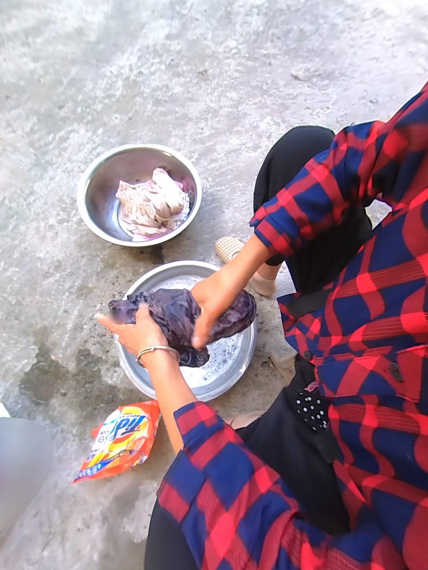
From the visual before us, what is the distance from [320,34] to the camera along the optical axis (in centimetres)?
116.8

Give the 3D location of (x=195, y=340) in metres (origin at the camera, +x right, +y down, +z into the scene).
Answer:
(-0.027, 0.079, 0.295)

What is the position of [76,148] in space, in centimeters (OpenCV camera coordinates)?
(-56.0, -55.6, 85.0)

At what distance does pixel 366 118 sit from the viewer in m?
1.005

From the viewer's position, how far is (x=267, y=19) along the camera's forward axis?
4.256 ft

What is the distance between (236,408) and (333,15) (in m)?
2.082

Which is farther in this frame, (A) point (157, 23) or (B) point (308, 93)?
(A) point (157, 23)

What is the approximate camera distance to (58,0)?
1.226 m

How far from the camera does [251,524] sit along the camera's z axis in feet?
0.550

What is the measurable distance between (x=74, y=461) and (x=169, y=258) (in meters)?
0.602

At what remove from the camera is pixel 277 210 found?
0.275 m

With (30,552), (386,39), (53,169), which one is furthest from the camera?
(386,39)

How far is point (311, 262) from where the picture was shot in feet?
1.224

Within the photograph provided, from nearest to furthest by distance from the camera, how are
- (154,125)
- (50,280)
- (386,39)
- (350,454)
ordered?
(350,454) → (50,280) → (154,125) → (386,39)

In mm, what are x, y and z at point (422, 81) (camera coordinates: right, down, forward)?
(1072, -1049, 1078)

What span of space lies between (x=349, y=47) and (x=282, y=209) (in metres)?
1.586

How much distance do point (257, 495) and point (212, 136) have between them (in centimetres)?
110.1

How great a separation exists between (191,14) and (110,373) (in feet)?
6.363

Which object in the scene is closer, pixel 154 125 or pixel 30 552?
pixel 30 552

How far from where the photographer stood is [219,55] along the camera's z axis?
1.126m

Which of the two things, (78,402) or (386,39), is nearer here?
(78,402)

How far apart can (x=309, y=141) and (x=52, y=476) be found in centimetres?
88.3

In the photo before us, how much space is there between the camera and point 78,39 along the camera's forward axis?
109.5 cm
